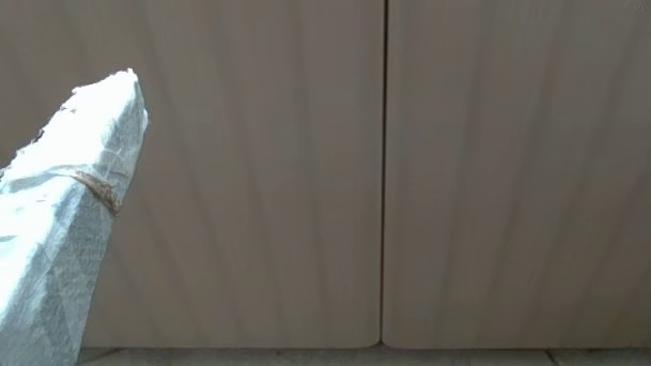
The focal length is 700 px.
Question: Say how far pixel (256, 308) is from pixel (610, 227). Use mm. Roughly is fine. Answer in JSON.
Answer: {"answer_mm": 352}

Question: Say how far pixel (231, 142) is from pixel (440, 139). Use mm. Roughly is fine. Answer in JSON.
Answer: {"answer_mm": 150}

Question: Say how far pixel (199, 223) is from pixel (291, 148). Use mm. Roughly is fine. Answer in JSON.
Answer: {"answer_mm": 133}

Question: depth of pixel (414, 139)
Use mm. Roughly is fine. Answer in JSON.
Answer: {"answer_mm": 495}

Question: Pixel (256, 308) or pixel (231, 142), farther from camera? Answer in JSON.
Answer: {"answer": "pixel (256, 308)"}

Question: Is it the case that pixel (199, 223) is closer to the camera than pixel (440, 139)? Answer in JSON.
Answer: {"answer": false}

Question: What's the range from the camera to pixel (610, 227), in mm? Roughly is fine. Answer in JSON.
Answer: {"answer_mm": 579}

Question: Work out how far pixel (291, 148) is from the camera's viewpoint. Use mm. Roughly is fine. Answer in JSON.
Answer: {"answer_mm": 507}

